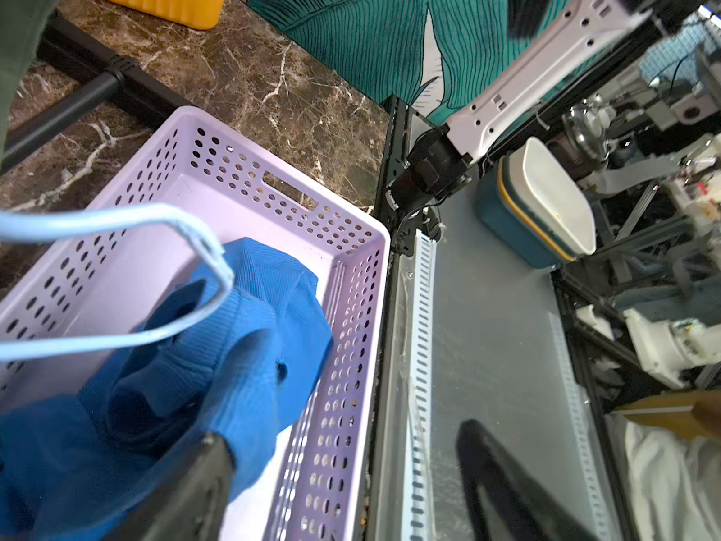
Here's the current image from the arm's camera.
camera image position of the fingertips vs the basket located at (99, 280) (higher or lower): lower
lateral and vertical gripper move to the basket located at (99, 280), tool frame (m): 0.21 left, 0.05 down
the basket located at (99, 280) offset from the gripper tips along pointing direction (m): 0.17
